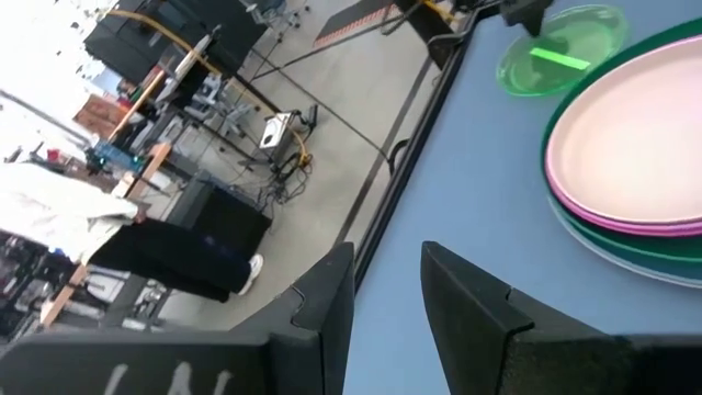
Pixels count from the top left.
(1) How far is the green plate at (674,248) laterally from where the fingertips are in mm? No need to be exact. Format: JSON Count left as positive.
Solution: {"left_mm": -232}
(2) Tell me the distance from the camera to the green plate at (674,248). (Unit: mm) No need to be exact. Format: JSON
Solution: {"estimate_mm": 266}
